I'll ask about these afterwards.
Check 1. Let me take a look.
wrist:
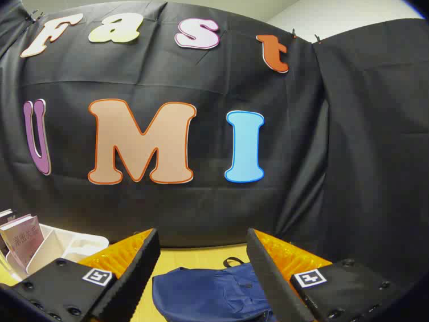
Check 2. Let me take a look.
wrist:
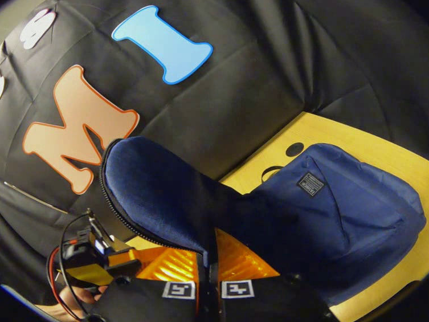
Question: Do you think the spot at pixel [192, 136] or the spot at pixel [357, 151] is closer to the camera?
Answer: The spot at pixel [357, 151].

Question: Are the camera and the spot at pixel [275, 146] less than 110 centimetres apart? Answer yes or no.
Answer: Yes.

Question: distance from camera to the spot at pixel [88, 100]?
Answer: 42.0 centimetres.

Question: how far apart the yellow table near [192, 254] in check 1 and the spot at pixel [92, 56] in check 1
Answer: 101.9 centimetres.

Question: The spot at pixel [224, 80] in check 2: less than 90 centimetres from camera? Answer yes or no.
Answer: Yes.

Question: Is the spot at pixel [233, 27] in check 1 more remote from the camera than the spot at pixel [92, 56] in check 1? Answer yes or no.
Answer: Yes.

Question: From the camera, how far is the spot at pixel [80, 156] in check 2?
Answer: 47.5 centimetres.

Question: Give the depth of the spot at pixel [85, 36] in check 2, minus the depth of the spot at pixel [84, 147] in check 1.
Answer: -20.9 centimetres.

